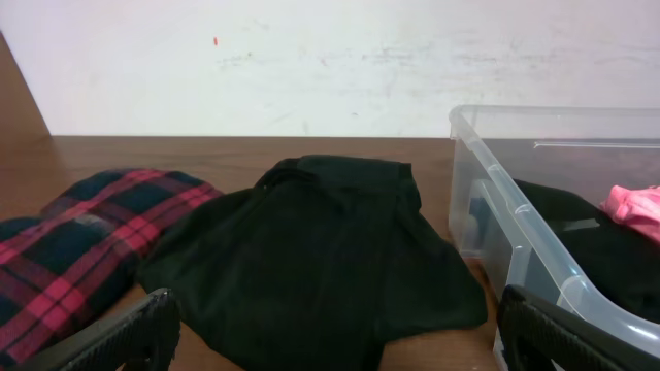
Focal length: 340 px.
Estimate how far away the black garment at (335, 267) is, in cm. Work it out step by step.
True size ~ 21.9 cm
Edge pixels: (204, 341), (424, 218)
Apparent size = sqrt((424 - 204)**2 + (341 - 218)**2) = 252 px
Depth = focal length * true size / apparent size = 340 * 21.9 / 252 = 29.5 cm
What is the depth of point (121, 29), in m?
0.53
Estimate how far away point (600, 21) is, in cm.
49.1
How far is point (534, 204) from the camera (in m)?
0.33
